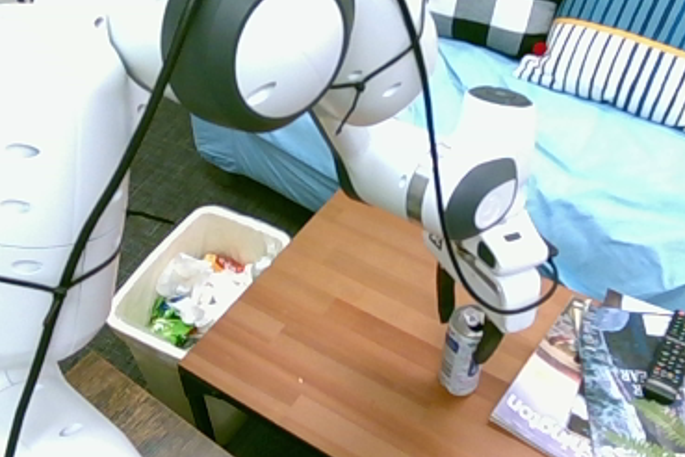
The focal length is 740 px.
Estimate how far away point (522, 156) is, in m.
0.767
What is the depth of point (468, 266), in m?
0.877
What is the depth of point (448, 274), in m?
0.947
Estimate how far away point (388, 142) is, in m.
0.752
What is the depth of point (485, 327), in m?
0.886
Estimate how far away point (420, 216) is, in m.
0.734
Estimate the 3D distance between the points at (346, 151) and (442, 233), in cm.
12.6
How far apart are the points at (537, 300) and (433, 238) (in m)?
0.177
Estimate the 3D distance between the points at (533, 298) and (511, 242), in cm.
6.8
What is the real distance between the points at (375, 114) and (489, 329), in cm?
41.7
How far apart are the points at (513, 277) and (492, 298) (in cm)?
4.9
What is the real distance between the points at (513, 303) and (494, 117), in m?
0.206
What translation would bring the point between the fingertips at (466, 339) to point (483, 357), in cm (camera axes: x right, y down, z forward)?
1.1, 1.7, -4.7
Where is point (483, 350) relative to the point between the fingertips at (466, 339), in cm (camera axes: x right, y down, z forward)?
0.8, 0.5, -6.0
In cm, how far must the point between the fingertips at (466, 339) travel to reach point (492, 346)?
6.1
